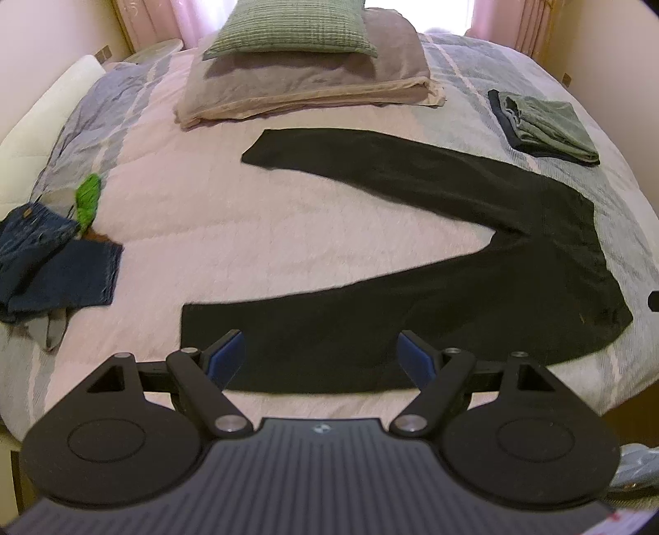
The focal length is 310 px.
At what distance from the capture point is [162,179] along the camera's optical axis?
679 millimetres

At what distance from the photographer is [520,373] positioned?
0.08 m

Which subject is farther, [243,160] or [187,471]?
[243,160]

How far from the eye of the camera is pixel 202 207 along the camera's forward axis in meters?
0.62

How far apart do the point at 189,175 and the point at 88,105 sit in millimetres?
830

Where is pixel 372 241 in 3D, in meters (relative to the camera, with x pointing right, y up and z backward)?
(0.085, 0.046, -0.544)

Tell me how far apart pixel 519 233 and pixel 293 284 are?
43.3 cm

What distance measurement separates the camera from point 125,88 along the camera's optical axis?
99.2cm

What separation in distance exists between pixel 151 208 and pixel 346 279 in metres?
0.49

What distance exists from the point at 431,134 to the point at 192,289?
646 mm

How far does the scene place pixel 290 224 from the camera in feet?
1.90

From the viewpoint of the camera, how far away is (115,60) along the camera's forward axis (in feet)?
4.28

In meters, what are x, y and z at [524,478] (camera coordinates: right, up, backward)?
(0.038, -0.040, -0.038)

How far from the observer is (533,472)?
0.128ft

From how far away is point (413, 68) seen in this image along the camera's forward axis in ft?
2.25

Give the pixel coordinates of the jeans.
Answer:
[54,264]

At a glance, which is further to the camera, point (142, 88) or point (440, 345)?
point (142, 88)

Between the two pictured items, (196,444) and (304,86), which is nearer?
(196,444)
